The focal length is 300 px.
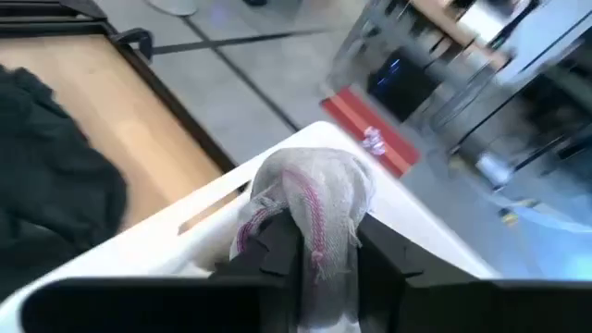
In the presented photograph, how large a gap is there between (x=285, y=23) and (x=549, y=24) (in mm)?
2140

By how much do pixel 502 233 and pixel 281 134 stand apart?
197.1cm

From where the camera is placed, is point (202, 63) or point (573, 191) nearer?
point (202, 63)

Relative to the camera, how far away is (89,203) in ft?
1.191

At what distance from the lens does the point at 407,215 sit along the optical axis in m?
0.314

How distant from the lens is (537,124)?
3041 millimetres

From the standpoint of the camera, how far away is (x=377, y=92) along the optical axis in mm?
2692

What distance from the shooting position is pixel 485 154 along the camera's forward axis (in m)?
2.876

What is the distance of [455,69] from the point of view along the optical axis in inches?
97.57

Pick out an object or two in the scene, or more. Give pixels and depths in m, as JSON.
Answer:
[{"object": "light grey sock", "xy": [311, 200], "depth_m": 0.082}]

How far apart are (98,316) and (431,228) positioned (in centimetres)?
31.7

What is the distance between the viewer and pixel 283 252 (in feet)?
0.223

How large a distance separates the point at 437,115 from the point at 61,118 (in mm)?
2942

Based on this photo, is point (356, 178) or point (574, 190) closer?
point (356, 178)

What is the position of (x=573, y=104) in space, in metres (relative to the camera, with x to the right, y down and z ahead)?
(2.596, -0.582, 2.813)

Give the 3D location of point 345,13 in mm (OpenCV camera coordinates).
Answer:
(622, -1912, 3775)

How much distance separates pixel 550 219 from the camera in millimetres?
2883

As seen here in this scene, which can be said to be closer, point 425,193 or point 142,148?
point 142,148
